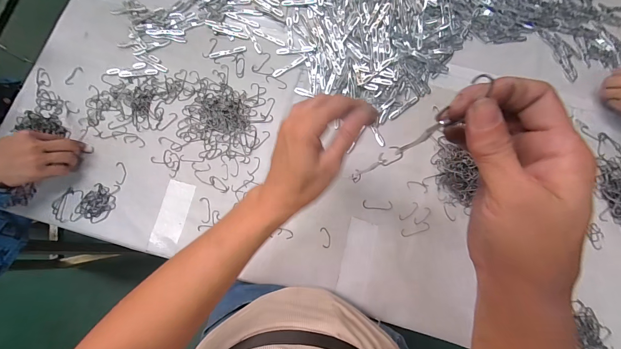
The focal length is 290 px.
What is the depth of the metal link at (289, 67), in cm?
53.6
